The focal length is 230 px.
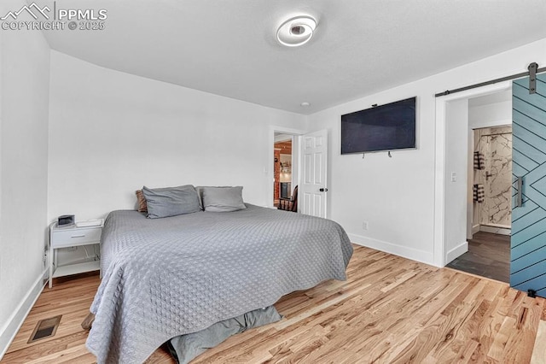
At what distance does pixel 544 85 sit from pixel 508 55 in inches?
18.4

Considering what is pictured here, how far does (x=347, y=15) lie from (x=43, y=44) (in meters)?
2.79

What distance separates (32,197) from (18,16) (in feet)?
4.53

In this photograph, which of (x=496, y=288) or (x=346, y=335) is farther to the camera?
(x=496, y=288)

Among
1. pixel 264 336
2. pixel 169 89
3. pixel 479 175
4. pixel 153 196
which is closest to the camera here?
pixel 264 336

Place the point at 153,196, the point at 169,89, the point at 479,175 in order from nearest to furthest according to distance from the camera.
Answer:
the point at 153,196 → the point at 169,89 → the point at 479,175

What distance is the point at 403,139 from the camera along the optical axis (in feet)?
10.6

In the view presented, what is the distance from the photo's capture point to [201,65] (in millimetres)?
2693

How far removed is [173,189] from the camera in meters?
2.84

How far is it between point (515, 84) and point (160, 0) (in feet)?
10.8

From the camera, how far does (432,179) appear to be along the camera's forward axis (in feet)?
9.76

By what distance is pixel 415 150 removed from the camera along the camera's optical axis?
10.3 feet

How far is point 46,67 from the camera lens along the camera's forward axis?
92.8 inches

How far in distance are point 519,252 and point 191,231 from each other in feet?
10.2

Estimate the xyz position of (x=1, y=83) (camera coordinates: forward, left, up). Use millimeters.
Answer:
(1418, 1644, 596)

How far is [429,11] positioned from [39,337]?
3.64 metres

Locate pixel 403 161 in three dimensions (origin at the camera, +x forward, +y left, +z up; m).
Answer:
(3.28, -1.82, 0.29)

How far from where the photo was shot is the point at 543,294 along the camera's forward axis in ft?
7.11

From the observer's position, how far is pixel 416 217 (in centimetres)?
313

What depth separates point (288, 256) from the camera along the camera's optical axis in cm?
188

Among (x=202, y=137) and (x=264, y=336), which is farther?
(x=202, y=137)

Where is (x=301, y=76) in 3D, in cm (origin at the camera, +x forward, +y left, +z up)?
(297, -36, 133)

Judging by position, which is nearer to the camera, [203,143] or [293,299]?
[293,299]
